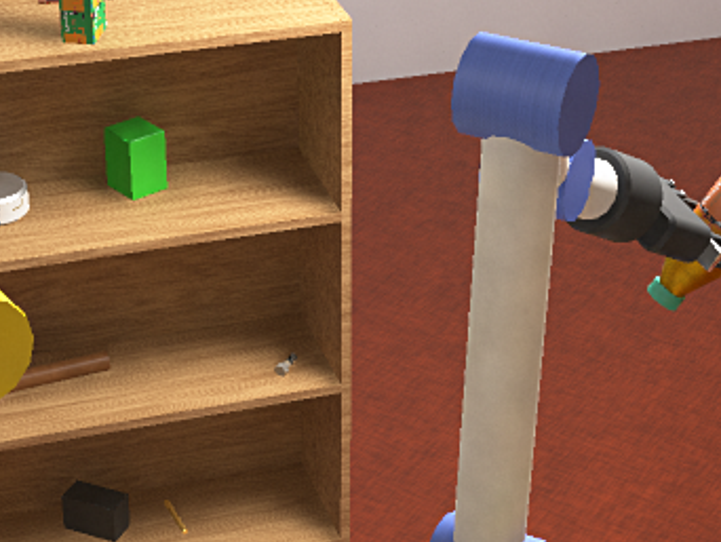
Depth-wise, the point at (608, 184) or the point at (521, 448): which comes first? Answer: The point at (521, 448).
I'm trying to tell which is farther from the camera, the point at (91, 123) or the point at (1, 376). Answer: The point at (91, 123).
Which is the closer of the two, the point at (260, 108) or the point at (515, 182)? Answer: The point at (515, 182).
